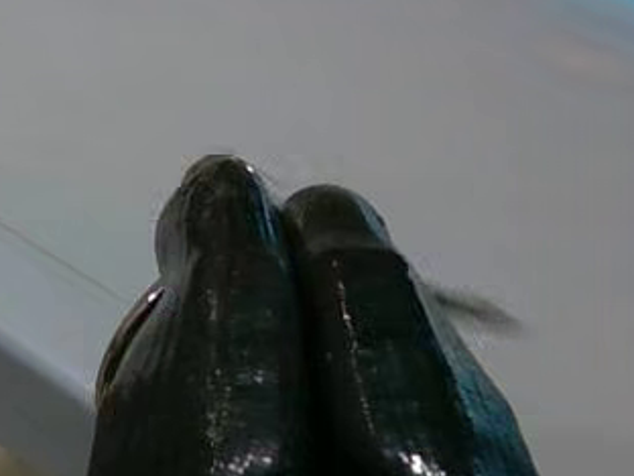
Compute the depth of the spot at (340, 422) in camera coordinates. 0.062 metres
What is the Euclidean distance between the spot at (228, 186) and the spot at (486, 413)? 0.036 metres
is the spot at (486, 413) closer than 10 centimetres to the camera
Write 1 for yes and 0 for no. 1
